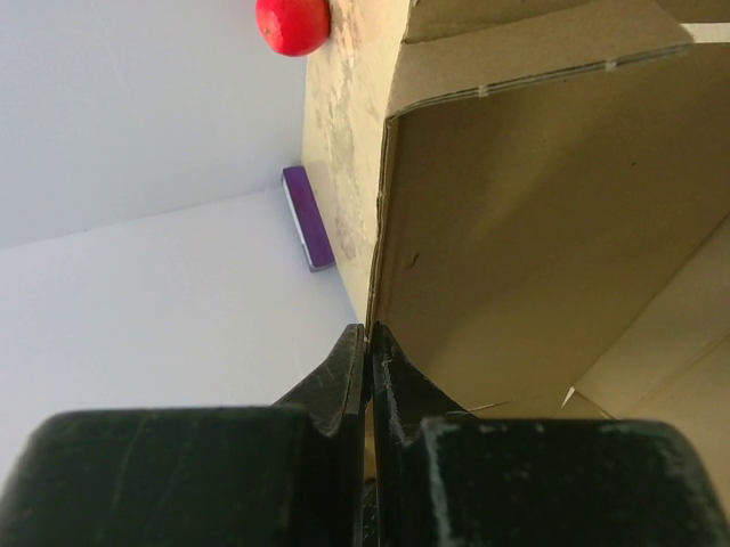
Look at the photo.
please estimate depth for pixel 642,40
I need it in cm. 9.1 cm
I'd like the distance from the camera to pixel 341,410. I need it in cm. 7.7 cm
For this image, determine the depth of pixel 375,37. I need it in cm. 39.7 cm
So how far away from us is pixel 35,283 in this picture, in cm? 72.3 cm
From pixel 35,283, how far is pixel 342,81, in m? 0.606 m
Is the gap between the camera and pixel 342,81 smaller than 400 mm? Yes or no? No
